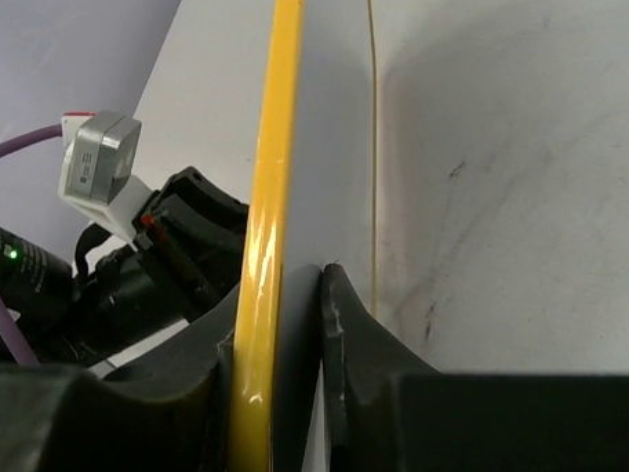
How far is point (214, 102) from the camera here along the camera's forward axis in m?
0.665

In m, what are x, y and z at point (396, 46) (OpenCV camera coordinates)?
(0.073, -0.169, 0.474)

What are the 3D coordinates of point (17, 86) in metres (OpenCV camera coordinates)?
(-0.424, -0.213, 0.760)

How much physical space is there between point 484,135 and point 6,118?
2.230 feet

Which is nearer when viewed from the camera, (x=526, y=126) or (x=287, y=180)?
(x=287, y=180)

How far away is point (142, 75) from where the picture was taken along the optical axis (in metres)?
0.878

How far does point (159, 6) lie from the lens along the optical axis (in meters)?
0.876

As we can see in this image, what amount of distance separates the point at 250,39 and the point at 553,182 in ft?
1.463

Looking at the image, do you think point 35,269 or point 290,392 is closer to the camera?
point 290,392

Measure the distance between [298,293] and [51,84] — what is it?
81.0 cm

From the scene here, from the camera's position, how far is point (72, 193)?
11.51 inches

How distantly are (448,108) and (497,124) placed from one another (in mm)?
47

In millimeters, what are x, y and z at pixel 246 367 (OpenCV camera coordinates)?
(-11, 22, 90)

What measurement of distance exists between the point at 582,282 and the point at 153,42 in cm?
78.9

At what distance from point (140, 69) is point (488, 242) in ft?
2.328

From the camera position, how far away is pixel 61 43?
78.8cm

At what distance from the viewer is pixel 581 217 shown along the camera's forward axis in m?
0.318

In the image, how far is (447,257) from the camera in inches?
14.67

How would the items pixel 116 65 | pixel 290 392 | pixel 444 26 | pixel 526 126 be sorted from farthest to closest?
pixel 116 65, pixel 444 26, pixel 526 126, pixel 290 392

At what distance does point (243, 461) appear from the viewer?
0.086m

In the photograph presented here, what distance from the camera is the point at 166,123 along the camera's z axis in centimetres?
73.7

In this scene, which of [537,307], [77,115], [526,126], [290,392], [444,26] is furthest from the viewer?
[444,26]
